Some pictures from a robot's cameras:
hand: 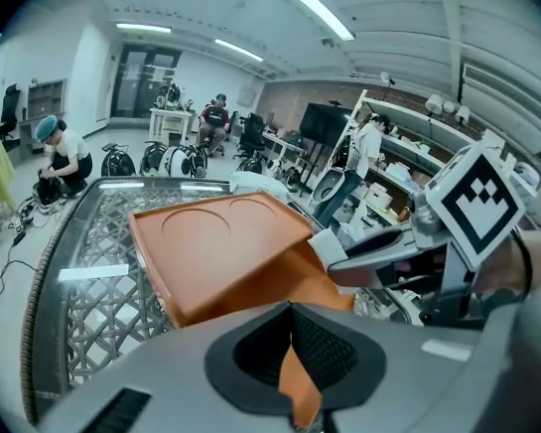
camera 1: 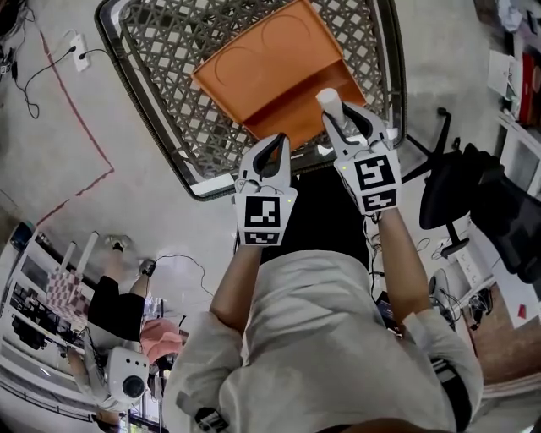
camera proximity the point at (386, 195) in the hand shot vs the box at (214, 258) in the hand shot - the box at (214, 258) in the hand shot
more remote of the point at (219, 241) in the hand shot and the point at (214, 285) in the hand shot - the point at (219, 241) in the hand shot
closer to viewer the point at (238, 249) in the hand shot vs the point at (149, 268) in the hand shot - the point at (149, 268) in the hand shot
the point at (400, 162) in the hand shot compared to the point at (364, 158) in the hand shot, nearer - the point at (364, 158) in the hand shot
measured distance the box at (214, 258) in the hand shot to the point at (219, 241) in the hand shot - 2.7 cm
